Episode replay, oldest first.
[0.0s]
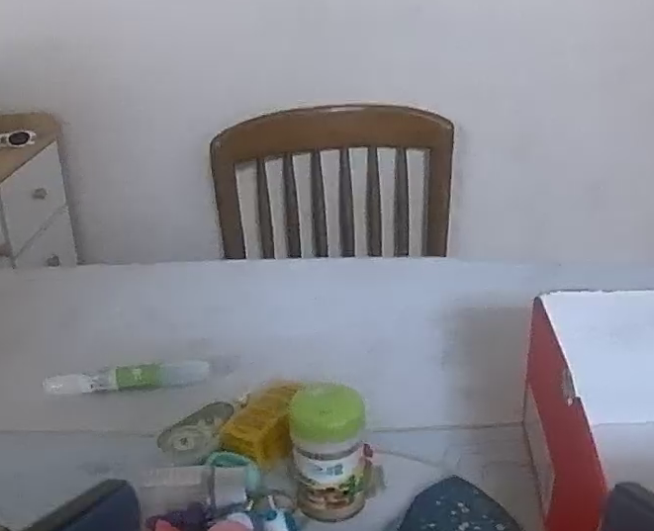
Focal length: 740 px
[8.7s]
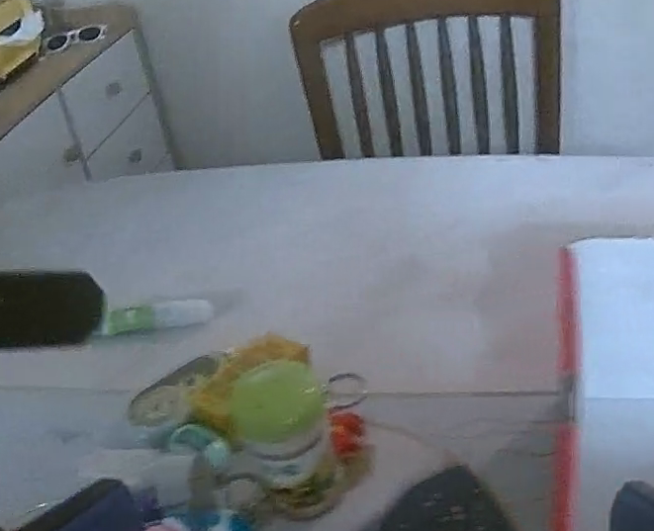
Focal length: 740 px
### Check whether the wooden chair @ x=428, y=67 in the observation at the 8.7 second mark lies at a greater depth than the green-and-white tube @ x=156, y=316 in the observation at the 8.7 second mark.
yes

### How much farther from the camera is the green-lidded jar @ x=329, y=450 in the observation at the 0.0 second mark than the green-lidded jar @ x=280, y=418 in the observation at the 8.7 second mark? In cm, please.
8.3

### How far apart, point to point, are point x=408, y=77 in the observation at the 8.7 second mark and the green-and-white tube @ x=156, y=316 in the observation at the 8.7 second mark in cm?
87.8

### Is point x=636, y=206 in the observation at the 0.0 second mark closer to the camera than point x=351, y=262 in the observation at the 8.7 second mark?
no

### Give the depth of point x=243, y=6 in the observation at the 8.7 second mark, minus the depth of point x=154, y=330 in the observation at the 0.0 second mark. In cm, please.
60.0

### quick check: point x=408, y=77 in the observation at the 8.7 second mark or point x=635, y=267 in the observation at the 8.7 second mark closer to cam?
point x=635, y=267 in the observation at the 8.7 second mark

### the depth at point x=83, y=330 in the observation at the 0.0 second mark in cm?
69.0

